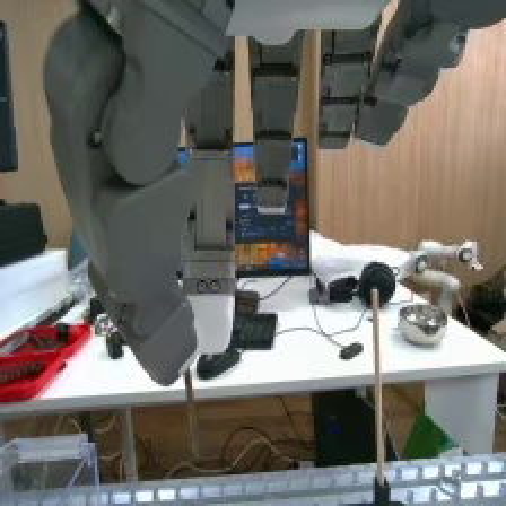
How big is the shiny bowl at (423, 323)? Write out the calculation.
True span: about 9.3 cm
Edges: (423, 306), (423, 344)
Span in pixels = 344 - 306 = 38 px
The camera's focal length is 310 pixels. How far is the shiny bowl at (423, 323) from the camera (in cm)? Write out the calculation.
Distance = focal length * true span / span in pixels = 310 * 9.3 / 38 = 75.9 cm
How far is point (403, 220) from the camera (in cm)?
251.0
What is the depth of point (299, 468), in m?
1.396
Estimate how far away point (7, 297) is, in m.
0.954
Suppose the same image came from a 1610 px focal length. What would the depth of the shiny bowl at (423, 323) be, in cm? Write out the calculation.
Distance = focal length * true span / span in pixels = 1610 * 9.3 / 38 = 394.0 cm
